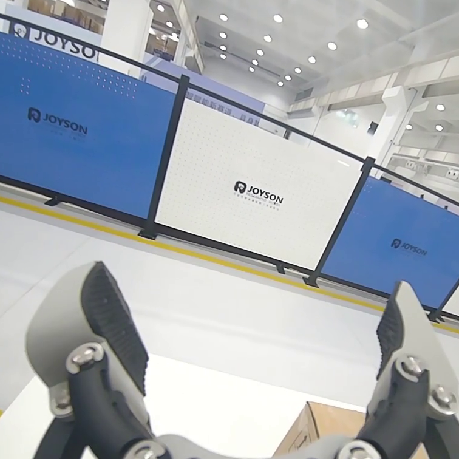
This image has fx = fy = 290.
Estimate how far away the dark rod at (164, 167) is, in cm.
211.1
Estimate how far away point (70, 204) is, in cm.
231.1
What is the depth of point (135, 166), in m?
2.089
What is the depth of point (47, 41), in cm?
170.4
